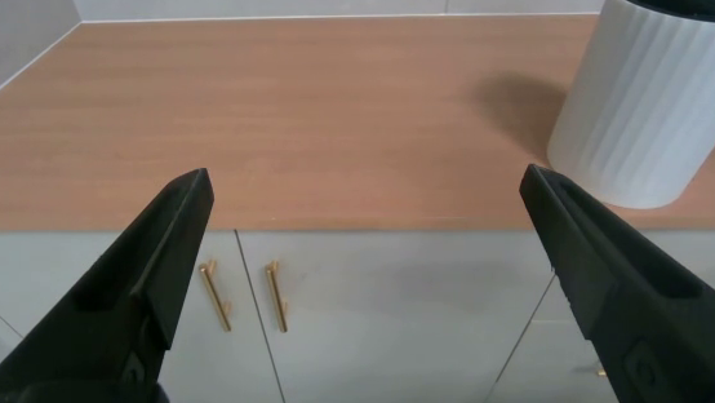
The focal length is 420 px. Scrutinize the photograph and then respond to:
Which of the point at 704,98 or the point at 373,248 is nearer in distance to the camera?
the point at 704,98

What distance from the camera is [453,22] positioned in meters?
0.889

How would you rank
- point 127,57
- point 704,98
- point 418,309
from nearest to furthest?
point 704,98 → point 418,309 → point 127,57

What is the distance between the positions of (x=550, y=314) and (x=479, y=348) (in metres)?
0.141

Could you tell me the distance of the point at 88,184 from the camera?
19.40 inches

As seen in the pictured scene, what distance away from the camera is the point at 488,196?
483mm

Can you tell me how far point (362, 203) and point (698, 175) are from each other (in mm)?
417

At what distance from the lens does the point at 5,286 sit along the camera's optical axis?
1.803 ft

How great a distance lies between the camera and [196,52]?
0.773 metres

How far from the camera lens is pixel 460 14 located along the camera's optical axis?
91.5cm

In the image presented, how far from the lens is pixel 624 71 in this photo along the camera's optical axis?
1.282ft

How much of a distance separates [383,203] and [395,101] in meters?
0.229

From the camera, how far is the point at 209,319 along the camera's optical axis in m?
0.622

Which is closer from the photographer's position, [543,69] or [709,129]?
[709,129]

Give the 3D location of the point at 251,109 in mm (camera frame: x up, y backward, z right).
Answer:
(139, -620, -162)

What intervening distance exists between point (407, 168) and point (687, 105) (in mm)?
275

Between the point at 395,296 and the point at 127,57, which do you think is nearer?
the point at 395,296

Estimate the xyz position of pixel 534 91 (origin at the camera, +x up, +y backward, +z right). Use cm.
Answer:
(17.5, -67.0, 27.9)

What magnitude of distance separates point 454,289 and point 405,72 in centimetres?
36.8

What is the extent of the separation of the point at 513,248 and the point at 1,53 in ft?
2.856

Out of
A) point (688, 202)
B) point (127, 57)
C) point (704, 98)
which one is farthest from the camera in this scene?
point (127, 57)

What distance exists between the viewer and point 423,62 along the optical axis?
2.429 ft

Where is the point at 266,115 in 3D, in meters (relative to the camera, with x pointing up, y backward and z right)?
(0.126, -0.605, -0.135)
